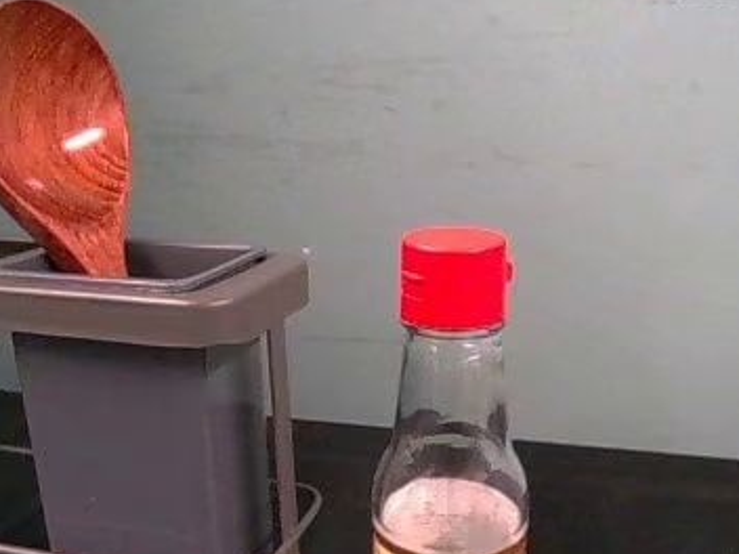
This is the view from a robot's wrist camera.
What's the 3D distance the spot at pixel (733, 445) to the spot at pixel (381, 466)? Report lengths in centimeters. 63.5
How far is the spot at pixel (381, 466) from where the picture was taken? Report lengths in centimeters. 23.5
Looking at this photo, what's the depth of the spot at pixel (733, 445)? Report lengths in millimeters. 760
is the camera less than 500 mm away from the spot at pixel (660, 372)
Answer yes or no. No
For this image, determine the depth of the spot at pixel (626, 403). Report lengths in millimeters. 777
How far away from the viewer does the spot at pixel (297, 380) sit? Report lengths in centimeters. 86.4
